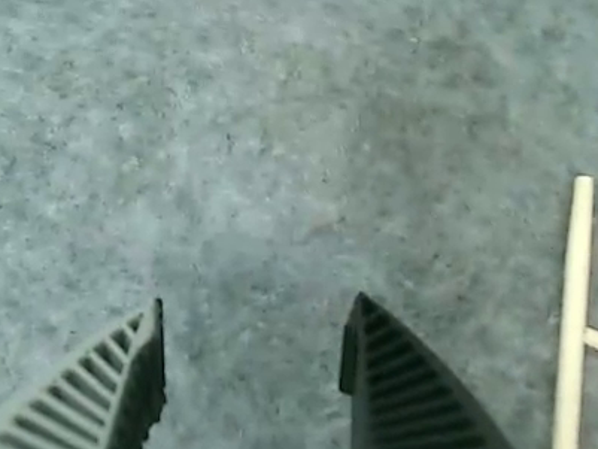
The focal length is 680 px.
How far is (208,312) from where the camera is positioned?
0.162m

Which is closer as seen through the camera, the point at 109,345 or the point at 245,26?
the point at 109,345

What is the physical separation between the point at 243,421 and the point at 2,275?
0.067m

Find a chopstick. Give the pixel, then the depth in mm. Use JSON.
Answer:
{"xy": [568, 321], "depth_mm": 175}

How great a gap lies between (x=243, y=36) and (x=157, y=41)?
0.070ft

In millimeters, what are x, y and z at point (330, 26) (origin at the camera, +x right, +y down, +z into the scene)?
(8, -49, 171)

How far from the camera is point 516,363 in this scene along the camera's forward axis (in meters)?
0.177

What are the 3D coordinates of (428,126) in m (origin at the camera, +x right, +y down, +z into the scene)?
(0.032, -0.025, 0.174)

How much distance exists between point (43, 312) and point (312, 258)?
66 mm

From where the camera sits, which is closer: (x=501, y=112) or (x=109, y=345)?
(x=109, y=345)

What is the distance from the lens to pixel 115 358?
0.350 feet

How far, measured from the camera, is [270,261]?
0.166 meters

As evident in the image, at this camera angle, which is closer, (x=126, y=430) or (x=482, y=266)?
(x=126, y=430)

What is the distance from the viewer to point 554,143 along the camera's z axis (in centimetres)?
18.0

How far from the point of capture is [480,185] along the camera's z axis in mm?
176

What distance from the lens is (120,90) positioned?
6.38 inches

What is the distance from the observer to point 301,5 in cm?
17.0

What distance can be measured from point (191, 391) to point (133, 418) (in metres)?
0.057
